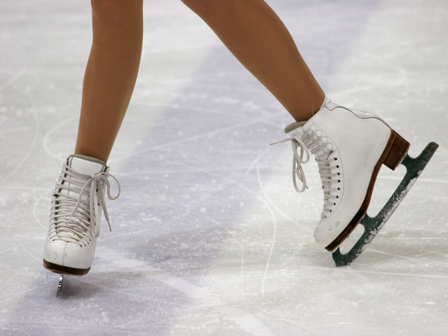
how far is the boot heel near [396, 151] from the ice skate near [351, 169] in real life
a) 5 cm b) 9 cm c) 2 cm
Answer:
b
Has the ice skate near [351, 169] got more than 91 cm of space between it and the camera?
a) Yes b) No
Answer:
a
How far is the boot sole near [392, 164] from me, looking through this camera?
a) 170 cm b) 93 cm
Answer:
a
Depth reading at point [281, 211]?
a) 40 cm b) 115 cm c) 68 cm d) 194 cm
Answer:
d
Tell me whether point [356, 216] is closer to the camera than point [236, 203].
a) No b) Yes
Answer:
b
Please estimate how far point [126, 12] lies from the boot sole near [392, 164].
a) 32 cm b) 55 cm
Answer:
b
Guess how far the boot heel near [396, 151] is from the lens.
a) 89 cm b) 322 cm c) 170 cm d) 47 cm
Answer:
c
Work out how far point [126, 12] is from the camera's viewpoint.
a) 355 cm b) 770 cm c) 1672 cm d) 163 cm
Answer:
d
